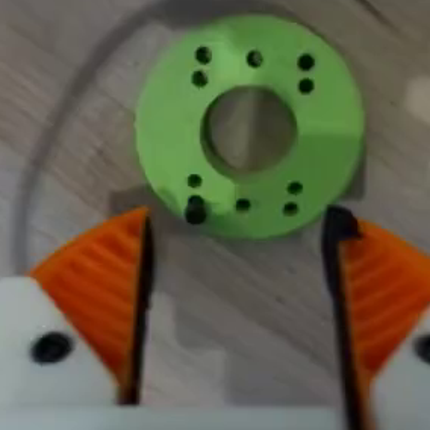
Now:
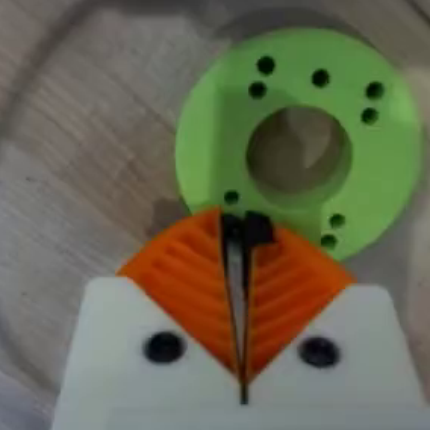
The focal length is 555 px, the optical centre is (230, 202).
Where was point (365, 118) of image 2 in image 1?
[307, 94]
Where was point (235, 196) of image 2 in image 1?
[198, 178]
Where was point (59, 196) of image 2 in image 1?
[37, 183]
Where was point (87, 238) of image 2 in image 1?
[64, 222]
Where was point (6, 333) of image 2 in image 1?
out of view
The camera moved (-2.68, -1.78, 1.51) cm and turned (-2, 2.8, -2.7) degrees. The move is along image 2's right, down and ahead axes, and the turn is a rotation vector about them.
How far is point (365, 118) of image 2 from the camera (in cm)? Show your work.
Match in image 1: (307, 94)
Lens distortion: small
Without the rotation = (307, 94) rotated by (2, -2.8, 2.7) degrees = (285, 78)
Disparity in x = 285 - 365 = -80 px
Pixels from centre = 285 - 230 = 55 px
Depth = (focal length * move right - pixels from centre * move ahead) / disparity = (555 * (-2.68) - 55 * 1.51) / (-80) = (-1487.4 - 83.05) / (-80) = -1570.45 / (-80) = 19.6 cm
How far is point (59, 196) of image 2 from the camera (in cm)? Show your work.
Match in image 1: (37, 183)
Lens distortion: small
Without the rotation = (37, 183) rotated by (2, -2.8, 2.7) degrees = (7, 153)
Disparity in x = 7 - 59 = -52 px
Pixels from centre = 7 - 230 = -223 px
Depth = (focal length * move right - pixels from centre * move ahead) / disparity = (555 * (-2.68) - (-223) * 1.51) / (-52) = (-1487.4 - (-336.73)) / (-52) = -1150.67 / (-52) = 22.1 cm
